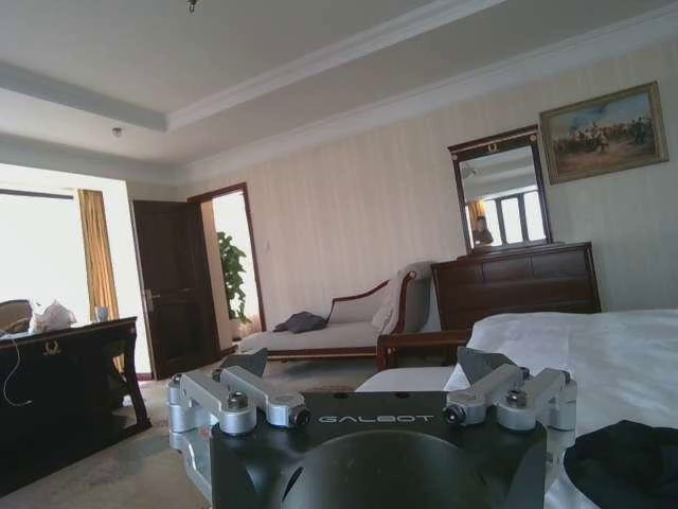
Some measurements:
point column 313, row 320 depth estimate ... 4.0m
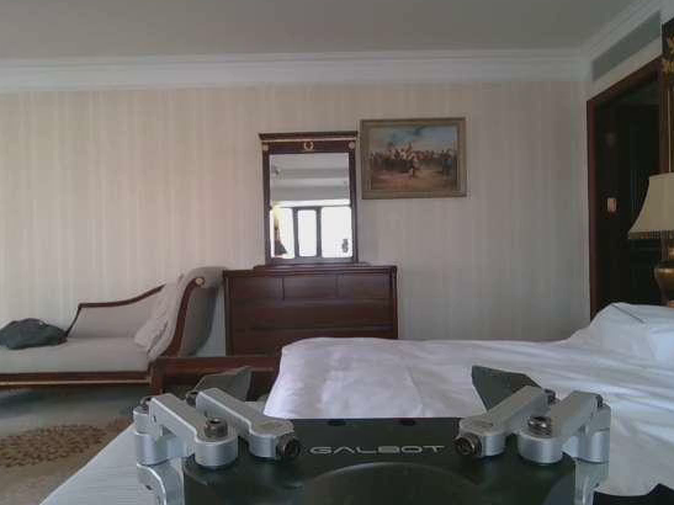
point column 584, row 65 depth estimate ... 3.7m
